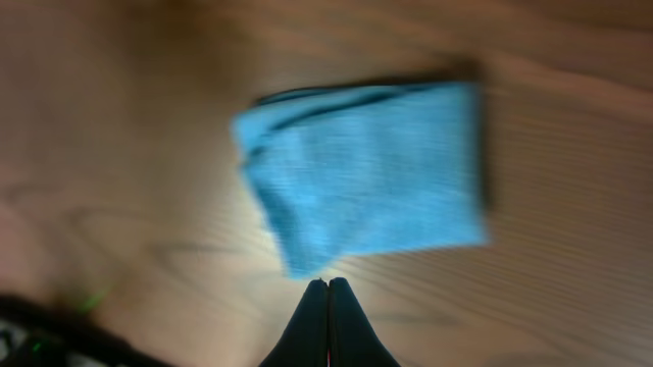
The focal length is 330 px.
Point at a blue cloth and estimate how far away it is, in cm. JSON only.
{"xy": [359, 153], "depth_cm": 22.5}
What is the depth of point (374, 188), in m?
0.230
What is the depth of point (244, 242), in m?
0.306
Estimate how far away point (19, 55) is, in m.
0.303
